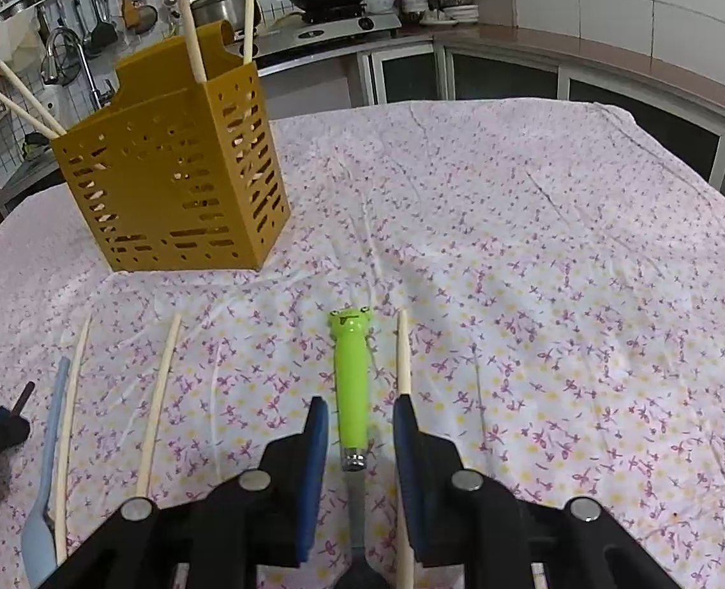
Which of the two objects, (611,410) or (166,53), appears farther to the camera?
(166,53)

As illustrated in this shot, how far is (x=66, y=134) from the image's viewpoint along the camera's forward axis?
0.658 feet

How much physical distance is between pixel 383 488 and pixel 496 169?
0.280 m

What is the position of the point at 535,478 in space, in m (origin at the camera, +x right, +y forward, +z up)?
(0.069, 0.133, -0.073)

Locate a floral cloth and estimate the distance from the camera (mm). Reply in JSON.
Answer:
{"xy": [548, 267], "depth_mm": 221}

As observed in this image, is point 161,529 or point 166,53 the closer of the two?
point 161,529

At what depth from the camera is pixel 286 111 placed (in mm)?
1119

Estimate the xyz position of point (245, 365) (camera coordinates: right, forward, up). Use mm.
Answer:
(-62, 200, -37)

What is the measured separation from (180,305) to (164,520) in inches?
7.80

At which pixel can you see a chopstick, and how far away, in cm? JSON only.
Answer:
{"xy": [403, 369], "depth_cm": 18.3}

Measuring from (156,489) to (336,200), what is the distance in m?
0.244

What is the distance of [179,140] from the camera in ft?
0.659

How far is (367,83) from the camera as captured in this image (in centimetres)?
115.7

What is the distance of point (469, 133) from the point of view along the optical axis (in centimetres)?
38.9

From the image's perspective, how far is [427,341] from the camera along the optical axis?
19.5cm

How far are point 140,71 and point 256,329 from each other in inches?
9.05

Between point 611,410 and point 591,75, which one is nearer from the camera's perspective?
point 611,410

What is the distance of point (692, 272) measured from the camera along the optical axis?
199 mm

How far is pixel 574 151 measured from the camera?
0.337 m

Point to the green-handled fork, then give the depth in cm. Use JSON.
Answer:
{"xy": [351, 376], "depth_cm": 18.1}
